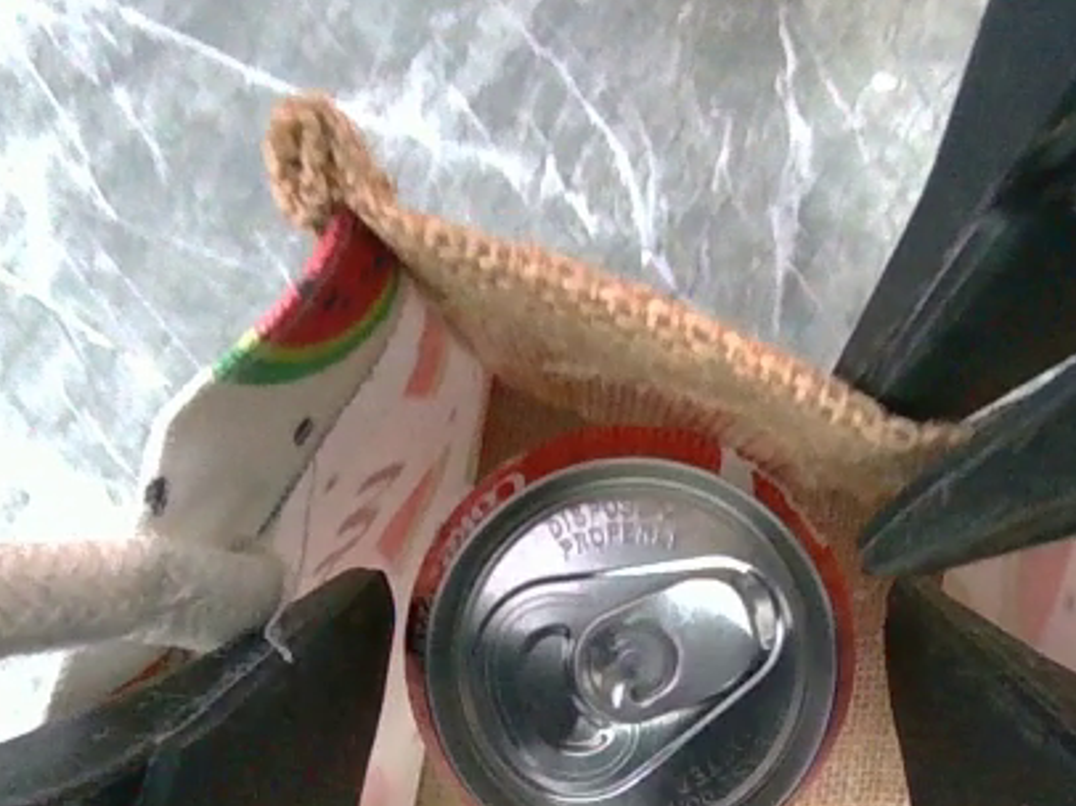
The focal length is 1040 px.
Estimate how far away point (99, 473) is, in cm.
24.7
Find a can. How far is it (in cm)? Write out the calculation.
Position in the image: (632, 629)
Opposite edges: (462, 784), (797, 511)
Apparent span = √((797 - 462)² + (784 - 511)²) = 432 px
Real span ≈ 5.6 cm
Distance = focal length × real span / apparent span = 1040 × 5.6 / 432 = 13.5 cm
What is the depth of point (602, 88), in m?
0.256
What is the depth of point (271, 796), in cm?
10.2
